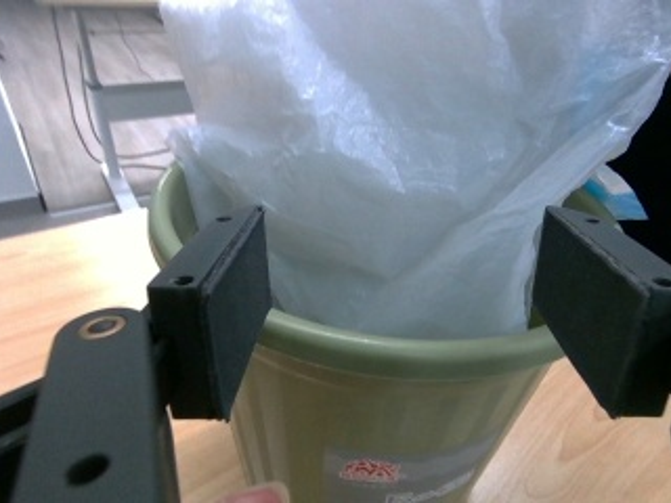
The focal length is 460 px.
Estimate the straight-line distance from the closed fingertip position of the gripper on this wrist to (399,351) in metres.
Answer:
0.042

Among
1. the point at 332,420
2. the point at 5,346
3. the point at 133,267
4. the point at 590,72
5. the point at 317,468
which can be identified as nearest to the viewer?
the point at 590,72

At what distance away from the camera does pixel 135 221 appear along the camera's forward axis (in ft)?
1.823

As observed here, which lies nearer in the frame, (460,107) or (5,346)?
(460,107)

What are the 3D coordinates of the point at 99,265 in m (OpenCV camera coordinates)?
(-0.237, 0.014, 0.482)

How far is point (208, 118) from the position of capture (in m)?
0.185

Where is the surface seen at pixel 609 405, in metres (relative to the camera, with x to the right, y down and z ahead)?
(0.051, 0.029, 0.080)

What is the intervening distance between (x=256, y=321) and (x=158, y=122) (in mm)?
2677

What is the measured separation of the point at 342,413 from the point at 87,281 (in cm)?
37.9

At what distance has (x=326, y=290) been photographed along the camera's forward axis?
0.177 m

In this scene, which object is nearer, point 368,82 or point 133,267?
point 368,82

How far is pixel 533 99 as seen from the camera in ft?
0.488

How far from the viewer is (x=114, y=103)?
178.0 cm

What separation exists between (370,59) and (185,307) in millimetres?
120

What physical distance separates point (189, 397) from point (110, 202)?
6.302ft

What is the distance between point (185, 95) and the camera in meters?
1.915

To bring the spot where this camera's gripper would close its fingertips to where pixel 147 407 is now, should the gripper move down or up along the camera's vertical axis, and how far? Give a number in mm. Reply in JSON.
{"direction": "down", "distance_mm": 24}

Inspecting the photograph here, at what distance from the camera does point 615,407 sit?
0.079 meters

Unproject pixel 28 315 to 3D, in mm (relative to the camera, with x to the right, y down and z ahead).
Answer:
(-266, 56, 419)

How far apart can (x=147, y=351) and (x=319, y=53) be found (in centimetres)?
13.0

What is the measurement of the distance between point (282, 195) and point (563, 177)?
10.1 cm

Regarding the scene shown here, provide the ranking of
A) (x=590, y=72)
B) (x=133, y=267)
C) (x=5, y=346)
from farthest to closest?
(x=133, y=267) → (x=5, y=346) → (x=590, y=72)

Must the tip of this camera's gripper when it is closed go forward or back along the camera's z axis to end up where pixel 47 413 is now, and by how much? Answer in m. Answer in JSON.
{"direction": "back", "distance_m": 0.048}

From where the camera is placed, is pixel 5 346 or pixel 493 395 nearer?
pixel 493 395

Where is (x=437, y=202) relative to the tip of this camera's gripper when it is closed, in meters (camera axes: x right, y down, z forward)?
(0.021, -0.013, 0.051)

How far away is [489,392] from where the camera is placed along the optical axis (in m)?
0.159

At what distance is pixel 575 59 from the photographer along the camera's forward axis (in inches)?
5.59
